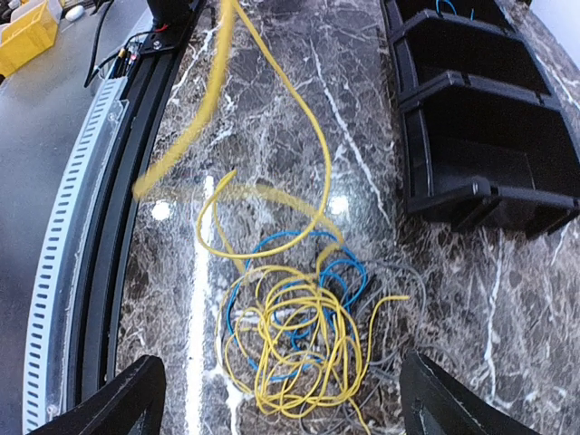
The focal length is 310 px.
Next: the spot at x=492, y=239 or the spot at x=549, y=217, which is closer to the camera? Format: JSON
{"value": "spot at x=549, y=217"}

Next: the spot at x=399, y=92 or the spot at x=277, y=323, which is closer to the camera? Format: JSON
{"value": "spot at x=277, y=323"}

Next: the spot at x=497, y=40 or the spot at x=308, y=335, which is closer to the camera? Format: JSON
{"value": "spot at x=308, y=335"}

